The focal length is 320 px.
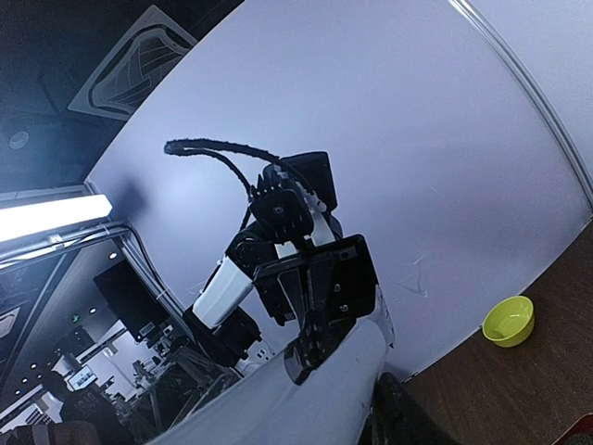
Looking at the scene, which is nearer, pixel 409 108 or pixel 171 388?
pixel 409 108

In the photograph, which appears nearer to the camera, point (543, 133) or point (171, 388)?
point (543, 133)

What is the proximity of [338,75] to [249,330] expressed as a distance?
0.54 metres

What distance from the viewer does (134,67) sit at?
79.47 inches

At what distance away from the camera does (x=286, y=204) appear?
0.22 m

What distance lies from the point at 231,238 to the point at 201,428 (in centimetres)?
66.0

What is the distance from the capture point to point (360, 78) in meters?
0.62

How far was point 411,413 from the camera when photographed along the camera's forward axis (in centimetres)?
6.5

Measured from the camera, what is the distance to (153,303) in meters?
0.85

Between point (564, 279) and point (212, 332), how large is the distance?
699 millimetres

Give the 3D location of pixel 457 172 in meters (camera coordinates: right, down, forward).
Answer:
(0.337, -0.101, 0.617)

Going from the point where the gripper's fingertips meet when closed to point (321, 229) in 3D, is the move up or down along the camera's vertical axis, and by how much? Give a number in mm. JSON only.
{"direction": "up", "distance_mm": 45}

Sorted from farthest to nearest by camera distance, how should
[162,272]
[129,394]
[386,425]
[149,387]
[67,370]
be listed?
[149,387] → [129,394] → [67,370] → [162,272] → [386,425]

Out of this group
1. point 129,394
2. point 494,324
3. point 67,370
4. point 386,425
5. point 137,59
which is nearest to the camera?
point 386,425

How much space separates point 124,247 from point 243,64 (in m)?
0.55

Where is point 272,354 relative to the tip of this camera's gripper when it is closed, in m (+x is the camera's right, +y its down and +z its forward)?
(-0.052, 0.187, 0.438)

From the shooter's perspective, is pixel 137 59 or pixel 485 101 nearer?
pixel 485 101

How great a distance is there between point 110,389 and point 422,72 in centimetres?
372.1

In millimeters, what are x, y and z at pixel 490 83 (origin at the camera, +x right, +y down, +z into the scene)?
(428, -307, 576)

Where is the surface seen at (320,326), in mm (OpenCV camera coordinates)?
(13, 70, 199)

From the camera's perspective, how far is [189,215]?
2.349ft

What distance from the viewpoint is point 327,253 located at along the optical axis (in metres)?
0.26

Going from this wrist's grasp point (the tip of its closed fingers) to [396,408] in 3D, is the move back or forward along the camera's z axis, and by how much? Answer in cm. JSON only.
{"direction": "back", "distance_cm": 2.4}

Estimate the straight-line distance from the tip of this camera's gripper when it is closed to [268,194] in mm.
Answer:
142

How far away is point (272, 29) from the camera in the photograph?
0.63 meters

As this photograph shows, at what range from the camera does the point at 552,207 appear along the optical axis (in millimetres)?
586

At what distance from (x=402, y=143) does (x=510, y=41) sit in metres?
0.37
